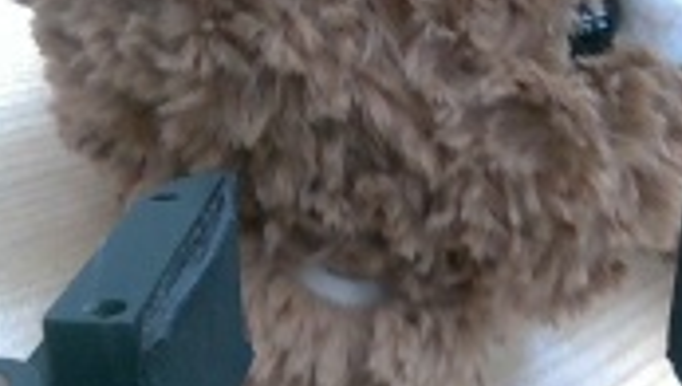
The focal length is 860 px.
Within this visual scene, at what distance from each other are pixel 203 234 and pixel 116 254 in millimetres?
11

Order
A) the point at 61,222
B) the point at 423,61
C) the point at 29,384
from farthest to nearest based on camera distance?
the point at 61,222
the point at 423,61
the point at 29,384

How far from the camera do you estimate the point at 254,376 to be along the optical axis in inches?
5.63

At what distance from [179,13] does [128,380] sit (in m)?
0.07

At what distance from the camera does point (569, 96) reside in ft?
0.43

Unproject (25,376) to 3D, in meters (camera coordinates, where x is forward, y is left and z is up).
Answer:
(0.076, 0.028, -0.016)

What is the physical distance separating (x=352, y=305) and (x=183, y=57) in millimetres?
49

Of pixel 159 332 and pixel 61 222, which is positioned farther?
pixel 61 222

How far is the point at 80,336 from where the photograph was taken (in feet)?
0.25

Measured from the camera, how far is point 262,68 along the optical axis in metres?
0.13

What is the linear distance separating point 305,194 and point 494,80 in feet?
0.11

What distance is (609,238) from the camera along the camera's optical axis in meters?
0.14

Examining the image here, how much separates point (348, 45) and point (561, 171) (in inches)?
1.53

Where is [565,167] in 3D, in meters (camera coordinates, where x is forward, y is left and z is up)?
(0.134, -0.036, 0.004)

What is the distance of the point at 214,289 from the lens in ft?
0.32

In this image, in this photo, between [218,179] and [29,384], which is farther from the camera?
[218,179]

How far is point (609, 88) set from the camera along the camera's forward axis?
0.446ft

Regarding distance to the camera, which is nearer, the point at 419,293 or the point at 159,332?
the point at 159,332

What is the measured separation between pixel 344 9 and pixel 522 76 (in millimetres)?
28

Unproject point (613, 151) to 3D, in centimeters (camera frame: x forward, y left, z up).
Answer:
(13.6, -4.4, 0.7)

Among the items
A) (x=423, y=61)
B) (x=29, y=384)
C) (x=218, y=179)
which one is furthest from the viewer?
(x=423, y=61)

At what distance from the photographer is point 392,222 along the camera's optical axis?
0.14 metres

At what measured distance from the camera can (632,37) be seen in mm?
136
